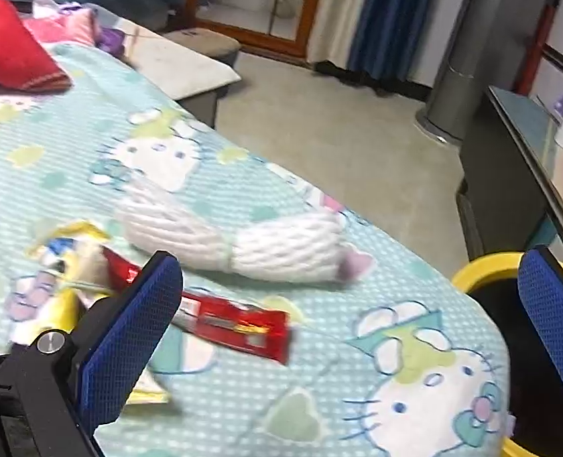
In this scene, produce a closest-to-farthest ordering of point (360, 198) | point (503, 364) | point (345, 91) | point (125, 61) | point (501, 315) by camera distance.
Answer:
point (503, 364) → point (501, 315) → point (125, 61) → point (360, 198) → point (345, 91)

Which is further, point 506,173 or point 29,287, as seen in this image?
point 506,173

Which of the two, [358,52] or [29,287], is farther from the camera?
[358,52]

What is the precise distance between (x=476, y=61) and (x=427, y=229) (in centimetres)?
83.7

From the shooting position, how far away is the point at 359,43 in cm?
184.5

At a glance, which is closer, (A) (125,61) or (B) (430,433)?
(B) (430,433)

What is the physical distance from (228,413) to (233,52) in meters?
1.604

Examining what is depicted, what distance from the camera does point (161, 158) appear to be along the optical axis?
331 millimetres

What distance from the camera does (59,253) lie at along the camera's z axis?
205 mm

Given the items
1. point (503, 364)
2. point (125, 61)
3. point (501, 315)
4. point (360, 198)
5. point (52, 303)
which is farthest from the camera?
point (360, 198)

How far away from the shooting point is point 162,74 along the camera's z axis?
2.608 feet

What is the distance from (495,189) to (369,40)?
46.72 inches

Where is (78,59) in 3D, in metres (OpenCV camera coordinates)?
(-0.253, -0.186, 0.424)

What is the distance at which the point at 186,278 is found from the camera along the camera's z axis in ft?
0.787

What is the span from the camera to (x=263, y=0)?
2.156m

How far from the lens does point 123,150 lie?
1.083 feet

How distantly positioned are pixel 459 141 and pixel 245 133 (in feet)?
3.154

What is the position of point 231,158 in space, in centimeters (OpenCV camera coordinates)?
(-4.3, -5.8, 34.5)

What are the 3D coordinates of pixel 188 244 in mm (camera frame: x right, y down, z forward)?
(-52, 10, 230)

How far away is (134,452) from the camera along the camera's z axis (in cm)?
16.2

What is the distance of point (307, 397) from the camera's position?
0.665 feet

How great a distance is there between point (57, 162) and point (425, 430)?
0.318m

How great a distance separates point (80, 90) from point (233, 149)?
0.189 m
